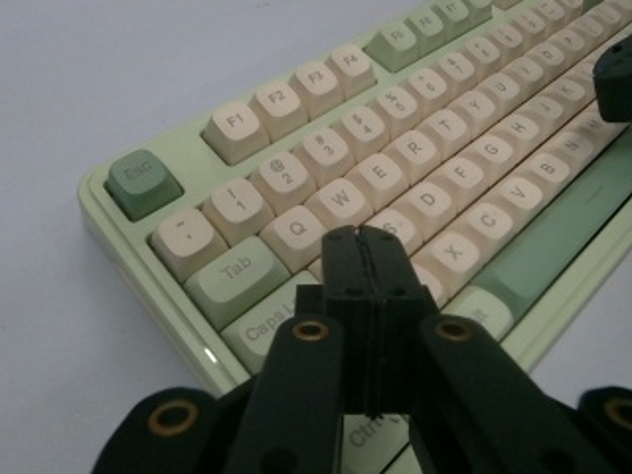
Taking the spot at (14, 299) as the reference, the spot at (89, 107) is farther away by 0.05 m.
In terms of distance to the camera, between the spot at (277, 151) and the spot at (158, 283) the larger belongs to the spot at (277, 151).
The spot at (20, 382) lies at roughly 0.14 m from the camera.
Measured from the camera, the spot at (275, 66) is 0.23 m away.
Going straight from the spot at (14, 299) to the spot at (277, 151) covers 0.11 m.
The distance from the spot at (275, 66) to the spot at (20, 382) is 0.18 m.
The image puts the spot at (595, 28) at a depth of 0.21 m.
